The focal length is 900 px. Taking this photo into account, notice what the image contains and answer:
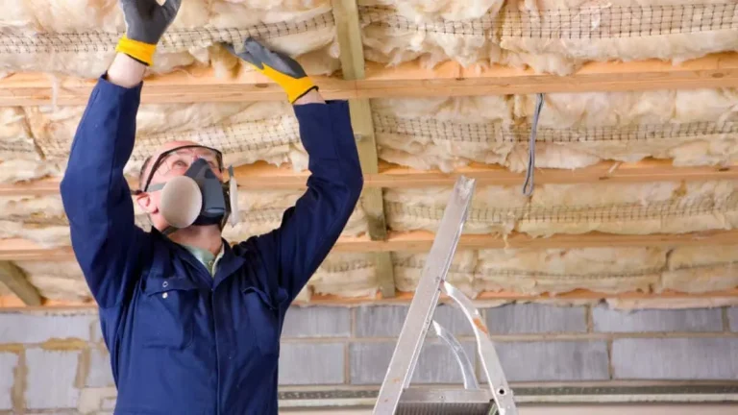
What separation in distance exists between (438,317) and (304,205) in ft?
7.55

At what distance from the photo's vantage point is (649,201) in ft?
11.8

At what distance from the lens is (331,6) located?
2.46m

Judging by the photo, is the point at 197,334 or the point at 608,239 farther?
the point at 608,239

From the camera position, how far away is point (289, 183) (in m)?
3.34

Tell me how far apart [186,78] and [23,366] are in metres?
2.48

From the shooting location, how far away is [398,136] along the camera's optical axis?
10.3 feet

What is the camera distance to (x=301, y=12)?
2.43 m

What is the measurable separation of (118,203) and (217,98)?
846 millimetres

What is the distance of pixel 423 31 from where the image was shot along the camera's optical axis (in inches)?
101

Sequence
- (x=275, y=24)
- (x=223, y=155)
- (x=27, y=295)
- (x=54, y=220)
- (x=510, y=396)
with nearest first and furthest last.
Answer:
(x=510, y=396), (x=275, y=24), (x=223, y=155), (x=54, y=220), (x=27, y=295)

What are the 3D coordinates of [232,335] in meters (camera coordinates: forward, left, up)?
(2.06, 0.31, -0.29)

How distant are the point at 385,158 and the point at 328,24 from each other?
85 cm

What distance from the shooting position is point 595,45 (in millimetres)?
2574

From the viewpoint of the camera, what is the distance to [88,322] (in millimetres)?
4598

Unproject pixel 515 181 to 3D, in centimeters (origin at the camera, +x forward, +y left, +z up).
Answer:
(332, -54, 10)

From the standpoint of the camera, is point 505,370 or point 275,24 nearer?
point 275,24

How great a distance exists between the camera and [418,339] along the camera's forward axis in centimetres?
195

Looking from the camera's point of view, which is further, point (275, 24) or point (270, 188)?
point (270, 188)

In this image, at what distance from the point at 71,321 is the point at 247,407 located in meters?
2.82

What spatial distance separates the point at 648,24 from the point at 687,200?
1.27 m

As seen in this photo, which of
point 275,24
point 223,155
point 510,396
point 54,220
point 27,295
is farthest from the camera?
point 27,295

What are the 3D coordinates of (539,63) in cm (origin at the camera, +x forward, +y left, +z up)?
(266, -50, 42)
